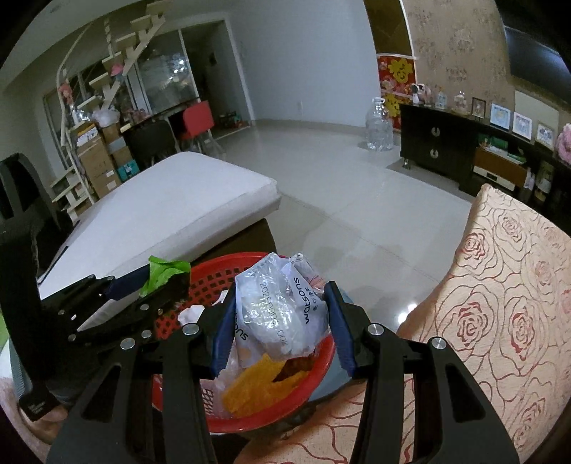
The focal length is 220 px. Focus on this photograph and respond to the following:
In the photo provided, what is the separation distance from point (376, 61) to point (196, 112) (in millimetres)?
1784

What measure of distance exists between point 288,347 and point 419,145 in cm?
142.1

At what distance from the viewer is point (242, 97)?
3.17 metres

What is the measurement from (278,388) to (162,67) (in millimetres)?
3740

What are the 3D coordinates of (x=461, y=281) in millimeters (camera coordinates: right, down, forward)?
(244, 63, 225)

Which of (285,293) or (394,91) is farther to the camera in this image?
(394,91)

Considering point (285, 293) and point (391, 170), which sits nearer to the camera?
point (285, 293)

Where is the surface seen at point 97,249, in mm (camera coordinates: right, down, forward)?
(-496, 37, 429)

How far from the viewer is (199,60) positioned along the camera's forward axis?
3.23 m

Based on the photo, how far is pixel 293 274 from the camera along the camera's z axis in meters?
0.12

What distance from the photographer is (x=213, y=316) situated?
0.09 meters

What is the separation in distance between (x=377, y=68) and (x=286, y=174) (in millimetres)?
1243

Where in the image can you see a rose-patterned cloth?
(500,321)

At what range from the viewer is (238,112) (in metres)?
3.52

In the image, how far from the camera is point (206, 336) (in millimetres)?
76

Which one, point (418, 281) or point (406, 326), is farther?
point (418, 281)

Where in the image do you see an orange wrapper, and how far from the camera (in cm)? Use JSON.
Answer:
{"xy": [257, 385], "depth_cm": 17.0}

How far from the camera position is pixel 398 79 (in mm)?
1220

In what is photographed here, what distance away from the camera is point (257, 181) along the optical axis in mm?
516
